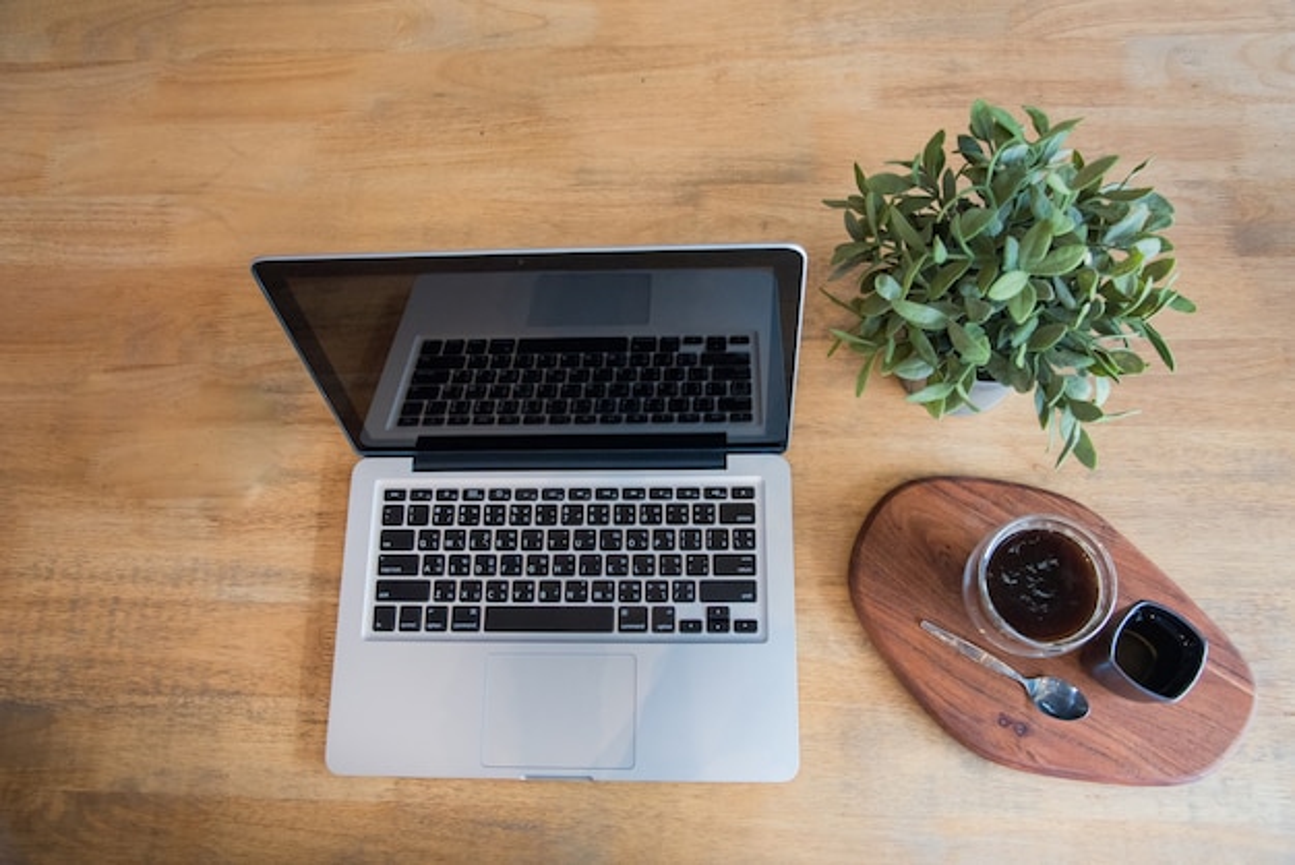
How wide does the hand have to open to take the glass cup near x=1039, y=586? [cm] No need to be exact. Don't use digits. ten centimetres
What depth would a depth sensor at the camera report for the black keyboard key near x=551, y=619? [cm] No need to be exact. Don't use digits. eighty centimetres
Would you mind estimating how wide the laptop near x=559, y=510 is? [cm] No need to be exact. Don't use digits. thirty-one centimetres
How long is the laptop keyboard near x=571, y=563 from one end to the other? [cm] No need to be exact. Don't use digits. twenty-seven centimetres
